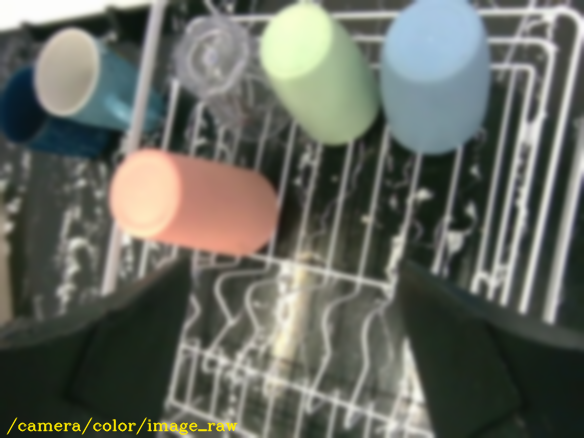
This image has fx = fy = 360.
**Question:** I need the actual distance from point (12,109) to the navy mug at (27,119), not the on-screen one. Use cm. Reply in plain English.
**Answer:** Somewhere around 1.8 centimetres.

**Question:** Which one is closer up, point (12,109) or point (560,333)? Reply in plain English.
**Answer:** Point (560,333) is in front.

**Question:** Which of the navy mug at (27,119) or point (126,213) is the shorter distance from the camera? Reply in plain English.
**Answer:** Point (126,213) is closest.

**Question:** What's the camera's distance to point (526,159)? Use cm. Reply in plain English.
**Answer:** 29.2 centimetres, roughly.

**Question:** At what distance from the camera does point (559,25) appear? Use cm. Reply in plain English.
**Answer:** Looks like 28.9 centimetres.

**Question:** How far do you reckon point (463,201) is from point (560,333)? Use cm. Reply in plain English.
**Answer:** They're about 25.2 centimetres apart.

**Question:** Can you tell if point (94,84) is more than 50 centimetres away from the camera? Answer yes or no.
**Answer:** No

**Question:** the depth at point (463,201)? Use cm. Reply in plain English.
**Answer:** It's 30.7 centimetres away.

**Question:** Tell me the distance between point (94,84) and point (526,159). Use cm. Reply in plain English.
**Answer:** 38.2 centimetres

